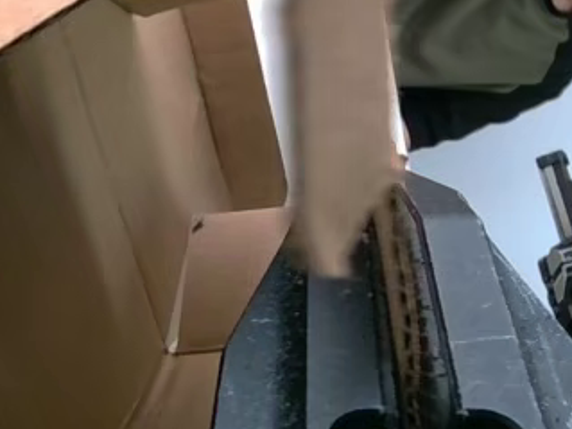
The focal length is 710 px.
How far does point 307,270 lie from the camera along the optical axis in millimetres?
73

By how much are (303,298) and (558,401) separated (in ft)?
0.081

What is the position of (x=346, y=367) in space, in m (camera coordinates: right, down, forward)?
(0.005, 0.013, 0.064)

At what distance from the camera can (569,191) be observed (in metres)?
0.323

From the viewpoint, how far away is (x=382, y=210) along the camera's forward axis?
74mm

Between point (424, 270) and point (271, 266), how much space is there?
0.051 ft

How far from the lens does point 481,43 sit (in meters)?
0.923

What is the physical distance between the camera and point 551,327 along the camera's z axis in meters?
0.067

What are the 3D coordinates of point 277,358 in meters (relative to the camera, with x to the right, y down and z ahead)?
(-0.001, 0.013, 0.066)

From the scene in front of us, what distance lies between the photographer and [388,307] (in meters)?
0.068

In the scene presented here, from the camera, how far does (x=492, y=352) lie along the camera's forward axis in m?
0.063

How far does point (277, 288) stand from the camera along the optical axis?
72mm

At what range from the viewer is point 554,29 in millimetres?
916

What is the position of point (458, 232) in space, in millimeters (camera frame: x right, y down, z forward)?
(18, 2, 73)
